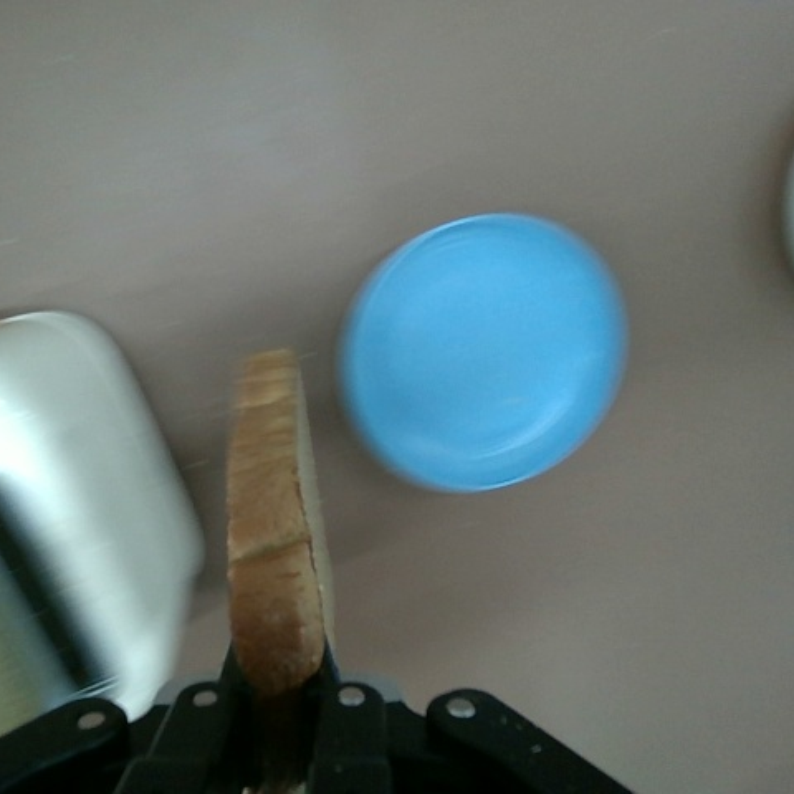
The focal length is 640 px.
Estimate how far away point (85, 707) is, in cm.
11.1
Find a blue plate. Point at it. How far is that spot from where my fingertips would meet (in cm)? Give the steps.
Where the fingertips would meet: pixel (282, 646), depth ~ 16.4 cm
Blue plate: pixel (485, 348), depth ~ 47.5 cm
Forward = object depth - fingertip depth = 47.5 - 16.4 = 31.1 cm
Right of the fingertips ~ 13.1 cm
Down from the fingertips ~ -10.4 cm
Distance = sqrt(forward**2 + right**2 + down**2) = sqrt(31.1**2 + 13.1**2 + (-10.4)**2) = 35.3 cm
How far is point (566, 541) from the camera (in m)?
0.533
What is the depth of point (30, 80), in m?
0.399
